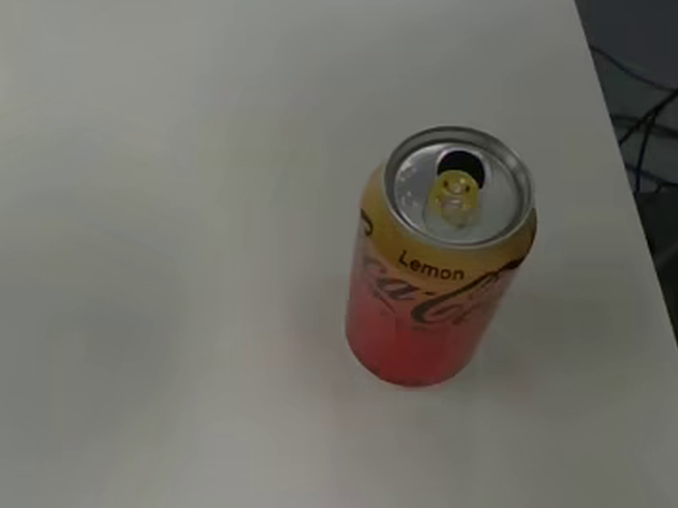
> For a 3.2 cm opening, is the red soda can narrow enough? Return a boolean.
False
